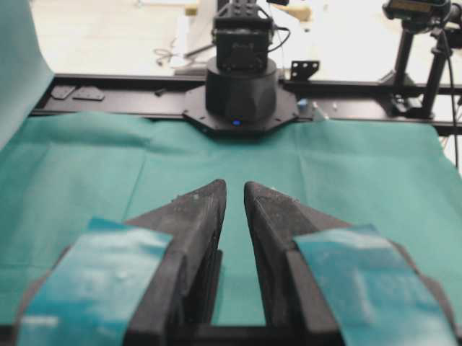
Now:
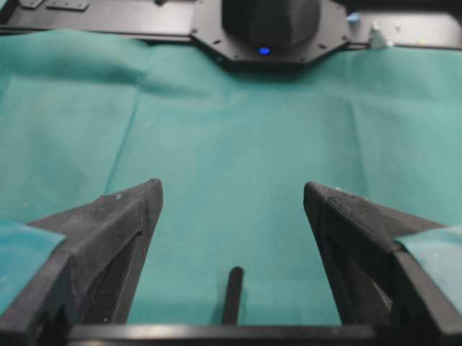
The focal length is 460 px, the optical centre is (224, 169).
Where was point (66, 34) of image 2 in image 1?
[91, 114]
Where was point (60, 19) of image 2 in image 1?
[84, 105]
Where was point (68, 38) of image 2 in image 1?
[93, 117]
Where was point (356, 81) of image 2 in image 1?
[303, 142]
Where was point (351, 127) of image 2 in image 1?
[299, 171]
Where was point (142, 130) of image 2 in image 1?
[149, 176]
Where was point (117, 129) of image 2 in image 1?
[131, 176]
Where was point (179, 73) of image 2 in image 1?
[174, 140]
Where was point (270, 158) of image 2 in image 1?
[241, 192]
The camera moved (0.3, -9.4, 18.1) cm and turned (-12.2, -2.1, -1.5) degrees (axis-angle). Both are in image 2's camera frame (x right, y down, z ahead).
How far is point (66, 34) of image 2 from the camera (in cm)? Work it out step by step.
Match in image 1: (91, 114)
Lens distortion: small
With the camera's turn undone = (91, 114) rotated by (12.2, 2.1, 1.5) degrees = (106, 8)
Parallax in x = 106 - 66 = 40 px
Pixels from centre = 106 - 224 = -118 px
Depth = (focal length · move right - pixels from centre · move ahead) / parallax = (460 · 0.3 - (-118) · 18.1) / 40 = (138 - (-2135.8)) / 40 = 2273.8 / 40 = 56.8 cm
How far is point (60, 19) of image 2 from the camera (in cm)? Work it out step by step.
Match in image 1: (84, 105)
Lens distortion: small
With the camera's turn undone = (84, 105) rotated by (12.2, 2.1, 1.5) degrees = (98, -2)
Parallax in x = 98 - 60 = 38 px
Pixels from centre = 98 - 224 = -126 px
Depth = (focal length · move right - pixels from centre · move ahead) / parallax = (460 · 0.3 - (-126) · 18.1) / 38 = (138 - (-2280.6)) / 38 = 2418.6 / 38 = 63.6 cm
